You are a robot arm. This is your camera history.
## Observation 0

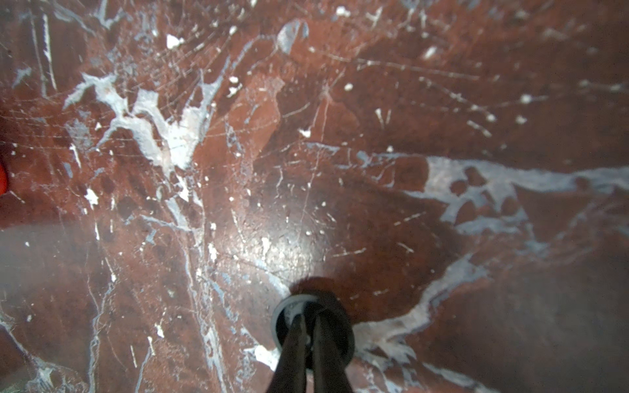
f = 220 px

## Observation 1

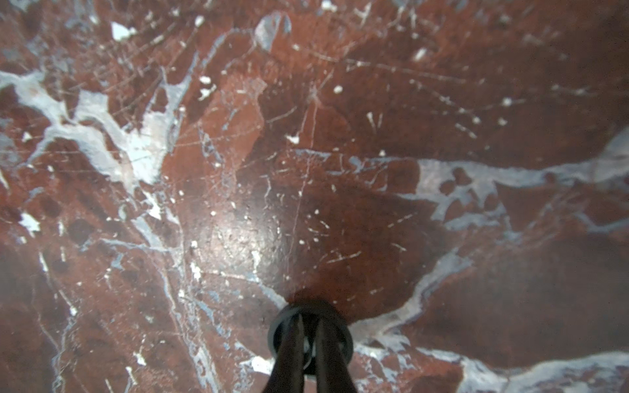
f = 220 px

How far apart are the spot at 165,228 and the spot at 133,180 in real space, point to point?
22mm
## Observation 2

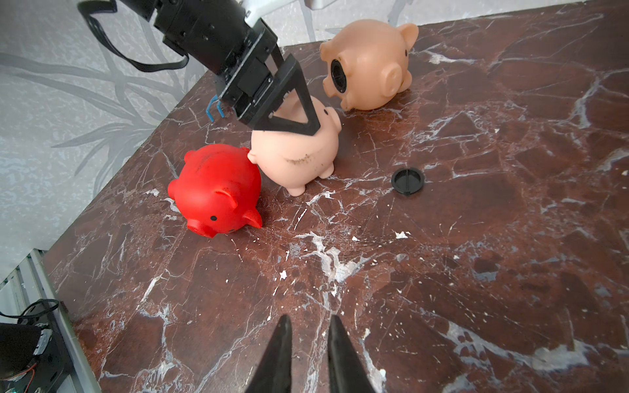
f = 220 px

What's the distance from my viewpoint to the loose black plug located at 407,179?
266mm
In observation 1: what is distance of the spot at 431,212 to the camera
80mm
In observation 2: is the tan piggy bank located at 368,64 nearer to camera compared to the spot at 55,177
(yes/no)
yes
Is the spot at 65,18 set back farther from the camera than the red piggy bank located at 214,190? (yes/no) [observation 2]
yes
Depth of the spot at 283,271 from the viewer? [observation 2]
271mm
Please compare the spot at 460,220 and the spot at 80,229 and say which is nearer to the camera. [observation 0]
the spot at 460,220
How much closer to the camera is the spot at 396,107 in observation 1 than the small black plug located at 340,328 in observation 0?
21mm
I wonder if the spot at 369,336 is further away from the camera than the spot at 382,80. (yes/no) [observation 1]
yes
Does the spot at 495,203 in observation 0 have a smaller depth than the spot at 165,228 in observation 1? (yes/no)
yes
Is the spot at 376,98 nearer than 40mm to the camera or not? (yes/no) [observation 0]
no
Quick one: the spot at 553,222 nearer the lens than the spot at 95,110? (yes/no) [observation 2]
yes
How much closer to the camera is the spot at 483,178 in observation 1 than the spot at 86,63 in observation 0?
33mm
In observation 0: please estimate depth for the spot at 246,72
86mm
